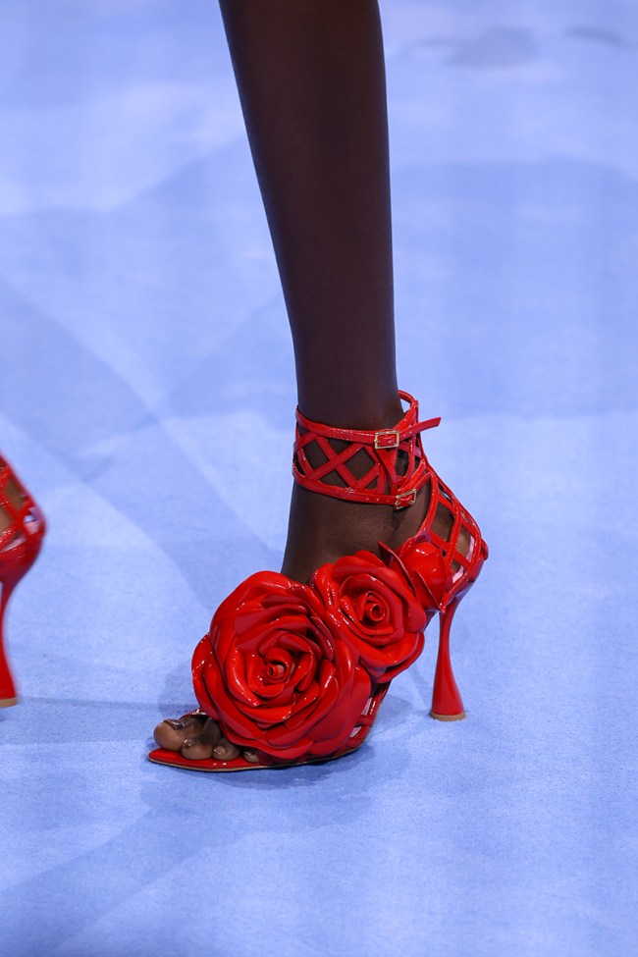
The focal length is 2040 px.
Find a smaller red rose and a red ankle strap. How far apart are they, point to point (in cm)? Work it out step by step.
Smaller red rose: pixel (374, 611), depth ≈ 127.8 cm
Red ankle strap: pixel (377, 454), depth ≈ 130.1 cm
Gap across the image ≈ 9.8 cm
Depth gap = 130.1 - 127.8 = 2.3 cm
Distance = sqrt(gap across the image^2 + depth gap^2) = sqrt(9.8^2 + 2.3^2) = 10.1 cm
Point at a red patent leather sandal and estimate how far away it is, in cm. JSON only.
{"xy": [341, 616], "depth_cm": 126.7}
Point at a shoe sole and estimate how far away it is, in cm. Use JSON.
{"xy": [227, 766], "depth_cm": 127.9}
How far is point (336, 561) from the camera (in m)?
1.304
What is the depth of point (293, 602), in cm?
127.1
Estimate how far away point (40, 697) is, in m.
1.377
